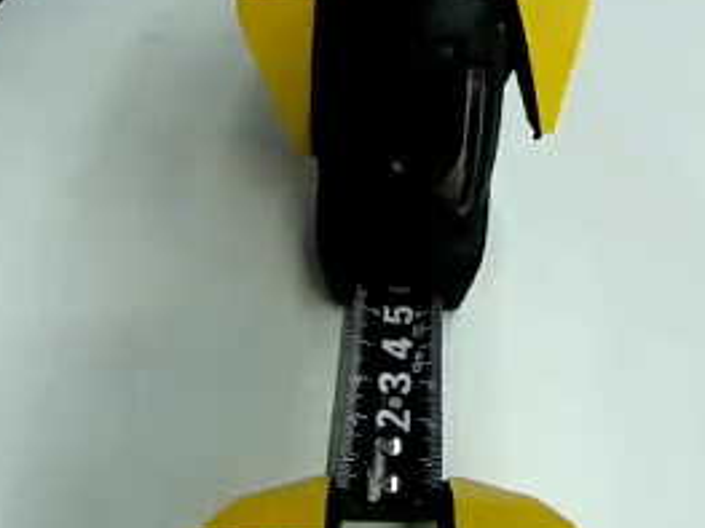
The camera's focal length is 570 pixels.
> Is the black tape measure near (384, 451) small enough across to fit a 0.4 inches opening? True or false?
False.
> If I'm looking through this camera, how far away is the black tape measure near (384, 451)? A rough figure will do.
12 centimetres.
